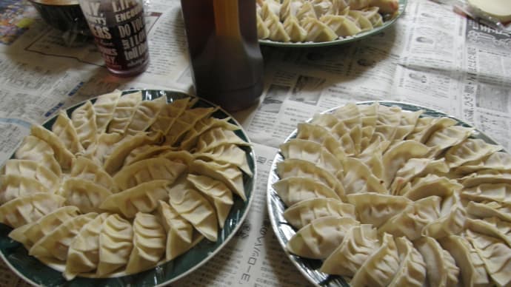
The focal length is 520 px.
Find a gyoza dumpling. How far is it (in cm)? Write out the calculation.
Location: (148, 172)
Endpoints: (113, 179), (186, 166)
Apparent span = √((186 − 113)² + (179 − 166)²) = 74 px
Physical span ≈ 8.2 cm
Distance = focal length × physical span ÷ apparent span = 520 × 8.2 ÷ 74 = 57.6 cm
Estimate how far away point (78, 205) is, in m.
0.549
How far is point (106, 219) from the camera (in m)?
0.530
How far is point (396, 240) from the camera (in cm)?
50.8
